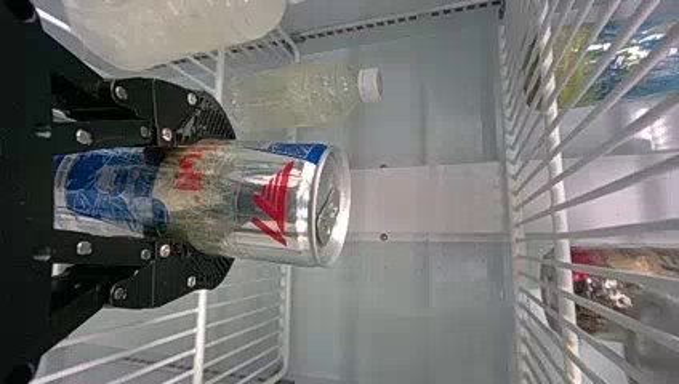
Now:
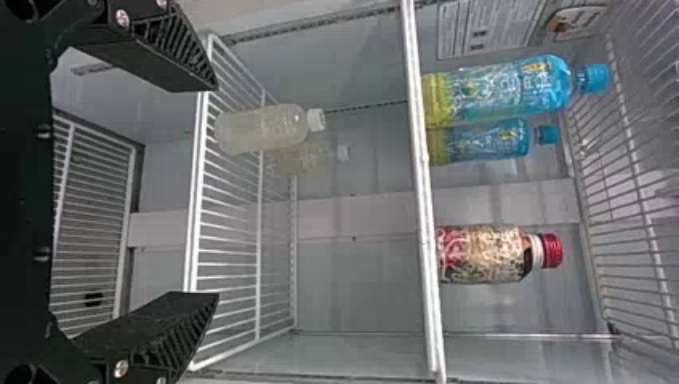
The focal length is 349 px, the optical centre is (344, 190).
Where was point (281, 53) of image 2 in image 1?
out of view
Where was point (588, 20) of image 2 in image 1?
out of view
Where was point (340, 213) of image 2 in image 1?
[362, 196]
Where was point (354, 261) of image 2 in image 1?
[383, 275]
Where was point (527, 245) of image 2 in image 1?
out of view
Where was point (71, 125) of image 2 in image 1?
out of view
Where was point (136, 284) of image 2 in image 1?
hidden
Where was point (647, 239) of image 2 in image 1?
out of view
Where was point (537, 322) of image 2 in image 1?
out of view
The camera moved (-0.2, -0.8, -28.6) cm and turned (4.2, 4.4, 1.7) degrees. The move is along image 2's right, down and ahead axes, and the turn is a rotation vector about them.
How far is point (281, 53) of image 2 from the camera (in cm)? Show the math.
In image 1: out of view, so can't triangulate
Depth ≈ 55.6 cm
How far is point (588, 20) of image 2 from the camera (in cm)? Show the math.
In image 1: out of view, so can't triangulate
Depth ≈ 50.1 cm
